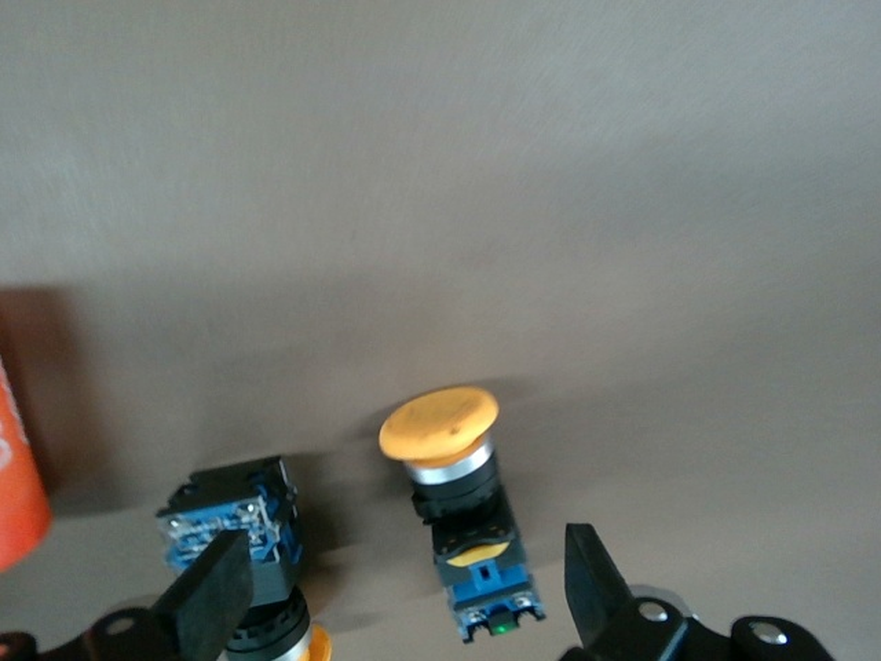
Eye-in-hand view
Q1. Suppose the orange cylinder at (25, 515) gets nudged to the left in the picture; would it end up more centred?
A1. No

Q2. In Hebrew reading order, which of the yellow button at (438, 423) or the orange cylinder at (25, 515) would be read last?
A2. The orange cylinder

